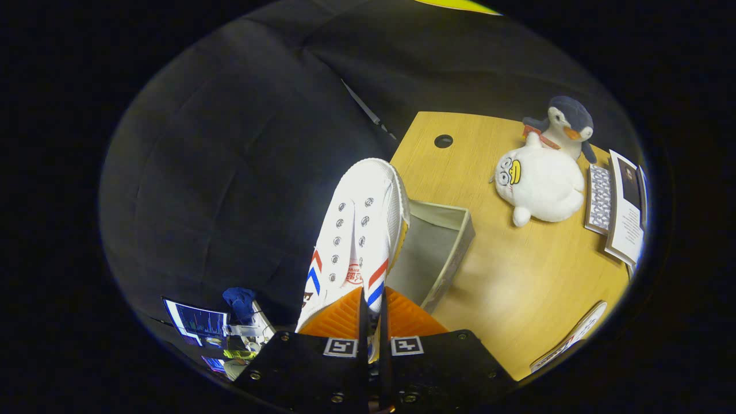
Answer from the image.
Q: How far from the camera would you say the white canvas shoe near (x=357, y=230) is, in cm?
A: Roughly 14.9cm
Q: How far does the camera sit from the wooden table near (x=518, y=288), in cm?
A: Roughly 26.6cm
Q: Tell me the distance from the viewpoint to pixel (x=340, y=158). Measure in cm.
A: Roughly 87.7cm
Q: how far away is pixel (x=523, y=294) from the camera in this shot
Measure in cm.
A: Roughly 25.3cm
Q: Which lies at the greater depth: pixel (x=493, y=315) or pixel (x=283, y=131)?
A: Pixel (x=283, y=131)
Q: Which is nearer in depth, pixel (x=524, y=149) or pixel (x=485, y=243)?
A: Pixel (x=524, y=149)
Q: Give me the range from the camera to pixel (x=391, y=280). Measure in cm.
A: Roughly 42.7cm
